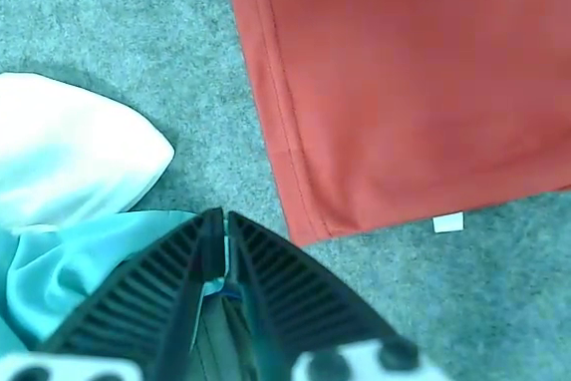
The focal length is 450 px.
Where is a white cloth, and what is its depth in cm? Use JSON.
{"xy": [34, 149], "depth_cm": 23.7}
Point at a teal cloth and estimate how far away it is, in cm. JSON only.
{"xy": [5, 287], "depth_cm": 18.9}
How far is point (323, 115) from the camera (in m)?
0.226
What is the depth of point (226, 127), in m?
0.239
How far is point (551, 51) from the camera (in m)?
0.218
